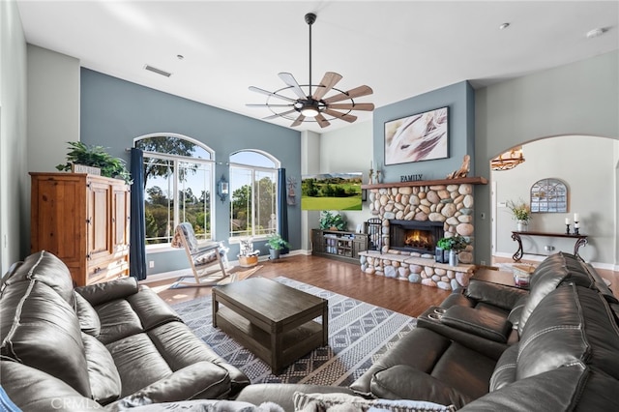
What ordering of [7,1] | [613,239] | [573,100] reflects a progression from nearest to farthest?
[7,1]
[573,100]
[613,239]

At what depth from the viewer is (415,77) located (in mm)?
3957

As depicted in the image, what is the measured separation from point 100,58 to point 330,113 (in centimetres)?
328

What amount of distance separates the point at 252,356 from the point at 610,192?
7.43 meters

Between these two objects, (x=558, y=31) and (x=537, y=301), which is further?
(x=558, y=31)

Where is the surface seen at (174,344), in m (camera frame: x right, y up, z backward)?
(-0.87, -0.89, -1.63)

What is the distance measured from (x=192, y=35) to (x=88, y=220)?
240 cm

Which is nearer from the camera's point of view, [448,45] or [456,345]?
[456,345]

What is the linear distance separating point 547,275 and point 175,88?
527 cm

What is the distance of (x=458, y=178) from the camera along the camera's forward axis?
4.00m

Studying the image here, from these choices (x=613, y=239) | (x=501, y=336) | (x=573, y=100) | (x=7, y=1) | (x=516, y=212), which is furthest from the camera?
(x=516, y=212)

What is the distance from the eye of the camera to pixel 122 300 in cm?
225

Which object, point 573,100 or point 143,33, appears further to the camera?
point 573,100

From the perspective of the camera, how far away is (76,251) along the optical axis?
2.72 meters

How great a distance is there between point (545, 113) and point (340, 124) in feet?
12.2

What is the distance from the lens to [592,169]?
5.38 meters

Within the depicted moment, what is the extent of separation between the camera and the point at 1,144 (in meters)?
2.01

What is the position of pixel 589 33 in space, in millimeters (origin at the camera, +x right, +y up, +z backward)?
(3198, 1972, -2893)

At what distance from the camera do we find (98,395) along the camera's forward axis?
106cm

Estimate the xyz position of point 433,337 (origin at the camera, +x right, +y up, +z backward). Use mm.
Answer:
(773, -816, -1576)

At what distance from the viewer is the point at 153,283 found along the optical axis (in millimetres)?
4180

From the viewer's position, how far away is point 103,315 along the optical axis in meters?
1.96

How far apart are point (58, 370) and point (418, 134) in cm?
503
